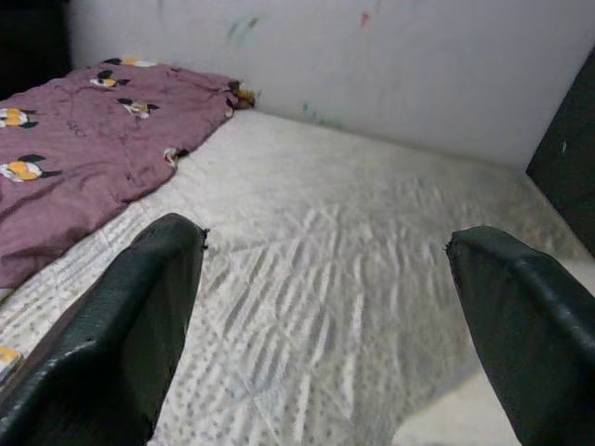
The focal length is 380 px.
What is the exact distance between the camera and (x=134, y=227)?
0.768 m

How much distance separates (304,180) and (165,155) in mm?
371

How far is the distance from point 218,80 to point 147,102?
0.958 feet

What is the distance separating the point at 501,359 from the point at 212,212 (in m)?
0.807

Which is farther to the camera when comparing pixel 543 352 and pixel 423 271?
pixel 423 271

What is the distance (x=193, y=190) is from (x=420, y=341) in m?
0.600

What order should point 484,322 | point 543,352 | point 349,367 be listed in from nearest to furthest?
point 543,352 → point 484,322 → point 349,367

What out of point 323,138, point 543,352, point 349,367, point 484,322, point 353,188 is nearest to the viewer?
point 543,352

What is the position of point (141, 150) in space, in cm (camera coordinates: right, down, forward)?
(-40.6, -18.2, 99.1)

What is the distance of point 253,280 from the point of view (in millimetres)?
693

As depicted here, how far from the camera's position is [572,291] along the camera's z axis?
0.215 ft

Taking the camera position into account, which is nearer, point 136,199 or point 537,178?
point 136,199

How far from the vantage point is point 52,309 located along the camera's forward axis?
0.578 meters

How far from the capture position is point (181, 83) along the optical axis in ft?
4.547

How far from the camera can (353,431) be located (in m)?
0.491

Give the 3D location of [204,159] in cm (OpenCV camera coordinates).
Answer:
(-25.6, -16.9, 105.3)

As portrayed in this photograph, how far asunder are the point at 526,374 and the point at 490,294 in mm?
17

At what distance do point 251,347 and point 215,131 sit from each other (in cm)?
83.1

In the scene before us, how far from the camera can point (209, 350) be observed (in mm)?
556

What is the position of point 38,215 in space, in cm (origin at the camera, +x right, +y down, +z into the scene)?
(-49.0, -1.0, 71.8)

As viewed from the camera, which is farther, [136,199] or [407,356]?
[136,199]

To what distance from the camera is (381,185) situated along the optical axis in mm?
1091

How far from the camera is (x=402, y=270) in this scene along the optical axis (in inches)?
30.87
